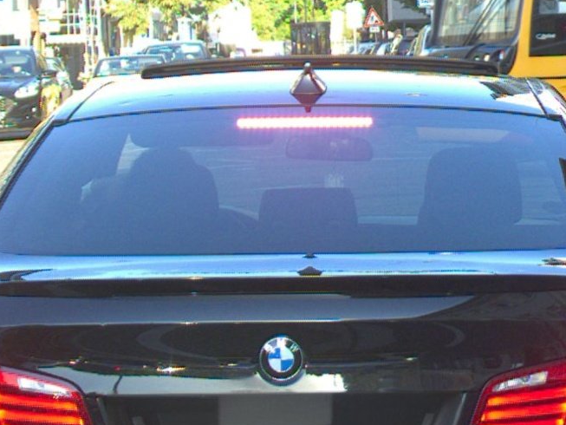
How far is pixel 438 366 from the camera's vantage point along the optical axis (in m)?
5.65

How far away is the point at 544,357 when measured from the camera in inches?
222

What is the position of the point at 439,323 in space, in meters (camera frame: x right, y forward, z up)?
(0.30, 5.65, -0.21)

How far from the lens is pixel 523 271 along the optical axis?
5639 millimetres

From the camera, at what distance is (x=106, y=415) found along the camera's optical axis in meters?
5.66

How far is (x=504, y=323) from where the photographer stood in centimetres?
562

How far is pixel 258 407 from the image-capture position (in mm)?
5558

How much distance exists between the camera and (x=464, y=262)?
5.70 meters

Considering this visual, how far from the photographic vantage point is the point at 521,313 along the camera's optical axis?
5.58 meters

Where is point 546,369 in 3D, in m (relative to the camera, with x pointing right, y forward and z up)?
(0.50, 5.63, -0.29)

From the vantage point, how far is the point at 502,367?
5.61 metres
